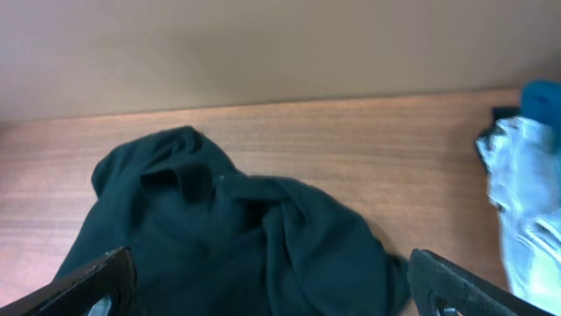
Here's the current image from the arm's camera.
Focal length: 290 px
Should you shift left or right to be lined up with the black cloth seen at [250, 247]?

Left.

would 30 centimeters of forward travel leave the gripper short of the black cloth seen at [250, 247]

No.

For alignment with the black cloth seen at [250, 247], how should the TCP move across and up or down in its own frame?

3.1 centimeters left and 14.4 centimeters down.

